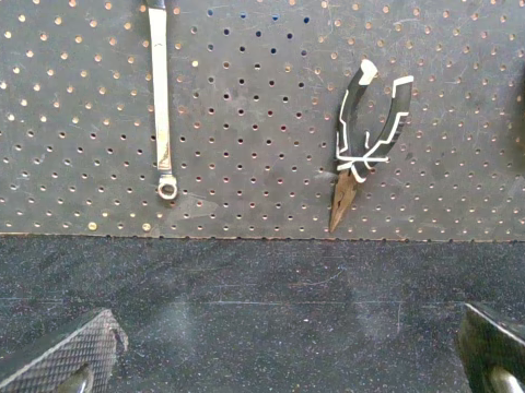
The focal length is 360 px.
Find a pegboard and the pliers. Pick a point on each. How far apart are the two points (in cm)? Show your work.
Pegboard: pixel (508, 169), depth: about 36.0 cm
Pliers: pixel (359, 156), depth: about 33.9 cm
Offset across the image: about 15.8 cm
Depth offset = 36.0 - 33.9 = 2.1 cm
Distance = sqrt(offset across the image^2 + depth offset^2) = sqrt(15.8^2 + 2.1^2) = 15.9 cm
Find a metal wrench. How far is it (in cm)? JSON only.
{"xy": [167, 189], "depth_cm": 34.3}
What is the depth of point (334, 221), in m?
0.371
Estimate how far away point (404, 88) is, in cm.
30.1
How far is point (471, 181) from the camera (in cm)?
36.3
